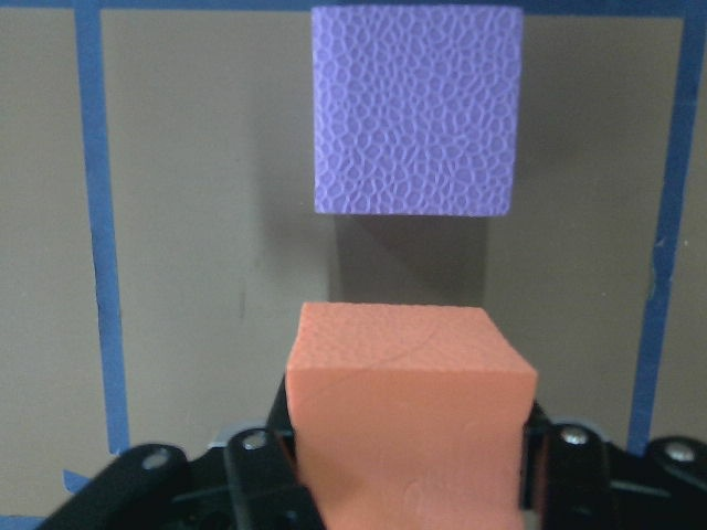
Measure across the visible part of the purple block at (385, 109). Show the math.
Real size ≈ 5.7 cm
Edges: (314, 108), (517, 111)
Size in the image = √((517 − 314)² + (111 − 108)²) = 203 px
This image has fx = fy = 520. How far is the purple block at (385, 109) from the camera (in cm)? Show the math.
Depth = focal length × real size ÷ size in the image = 520 × 5.7 ÷ 203 = 14.6 cm
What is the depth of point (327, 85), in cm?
14.4
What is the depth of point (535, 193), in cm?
21.4
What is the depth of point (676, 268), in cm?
22.1
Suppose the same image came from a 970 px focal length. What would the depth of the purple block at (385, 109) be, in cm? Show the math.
Depth = focal length × real size ÷ size in the image = 970 × 5.7 ÷ 203 = 27.2 cm
